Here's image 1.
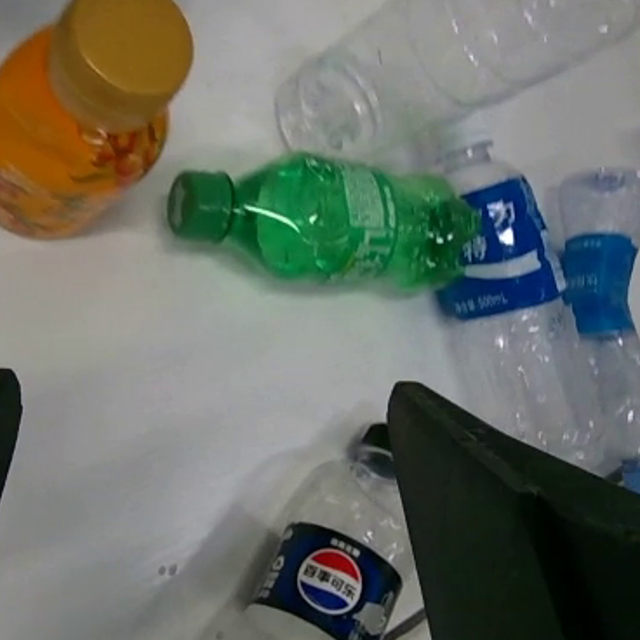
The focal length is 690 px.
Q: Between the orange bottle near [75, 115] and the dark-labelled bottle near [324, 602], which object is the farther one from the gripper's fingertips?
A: the dark-labelled bottle
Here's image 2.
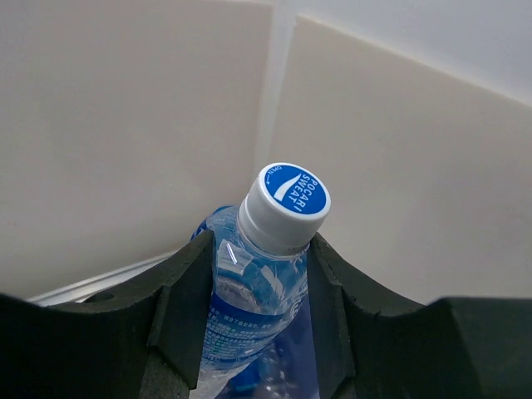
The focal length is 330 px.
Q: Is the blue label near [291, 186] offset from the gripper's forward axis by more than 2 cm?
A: yes
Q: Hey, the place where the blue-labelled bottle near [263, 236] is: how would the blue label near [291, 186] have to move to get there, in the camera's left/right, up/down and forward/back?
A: left: 1.1 cm, down: 2.0 cm, forward: 0.2 cm
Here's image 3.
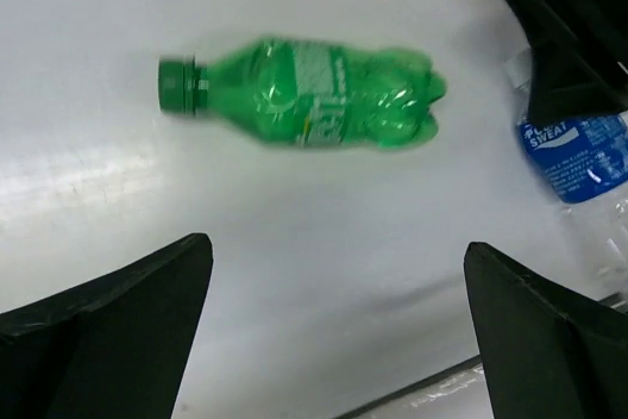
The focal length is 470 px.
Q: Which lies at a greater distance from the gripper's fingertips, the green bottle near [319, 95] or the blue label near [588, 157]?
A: the blue label
